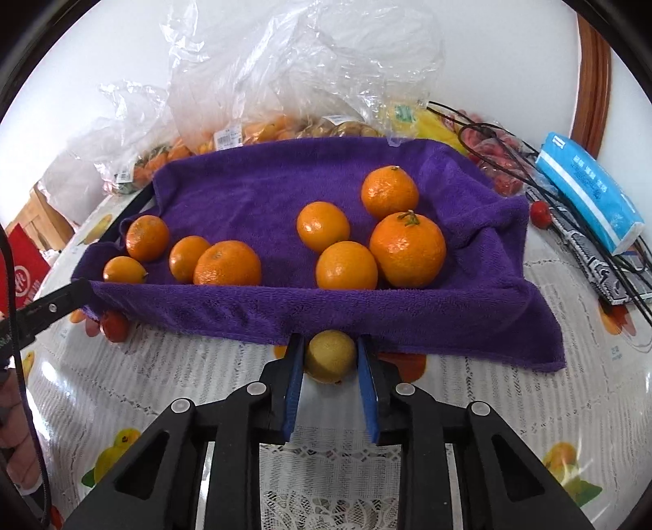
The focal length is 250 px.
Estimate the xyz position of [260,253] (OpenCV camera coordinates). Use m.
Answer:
(-0.050, -0.017, 0.174)

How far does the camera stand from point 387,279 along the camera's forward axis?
5.46 inches

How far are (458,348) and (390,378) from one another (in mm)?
52

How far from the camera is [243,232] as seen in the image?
19.1 cm

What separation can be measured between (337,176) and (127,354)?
0.24 metres

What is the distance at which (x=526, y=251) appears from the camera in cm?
16.1

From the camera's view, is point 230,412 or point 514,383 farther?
point 514,383

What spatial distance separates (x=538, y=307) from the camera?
0.311 feet

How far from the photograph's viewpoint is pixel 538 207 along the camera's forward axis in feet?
0.58

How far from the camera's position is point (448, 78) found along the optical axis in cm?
28.6

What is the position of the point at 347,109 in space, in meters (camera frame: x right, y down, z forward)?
(0.022, -0.223, 0.279)

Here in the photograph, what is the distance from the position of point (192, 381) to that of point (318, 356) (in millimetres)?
78

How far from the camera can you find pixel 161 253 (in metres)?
0.18

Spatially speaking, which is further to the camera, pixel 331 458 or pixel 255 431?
pixel 331 458

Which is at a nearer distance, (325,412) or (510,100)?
(325,412)

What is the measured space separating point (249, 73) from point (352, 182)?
18.9cm

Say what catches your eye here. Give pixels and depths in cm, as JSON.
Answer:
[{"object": "tablecloth", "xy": [503, 394], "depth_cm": 10.0}, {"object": "purple towel", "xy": [253, 196], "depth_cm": 22.6}, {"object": "small yellow fruit", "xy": [330, 356], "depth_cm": 10.5}]

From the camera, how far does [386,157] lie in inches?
9.25
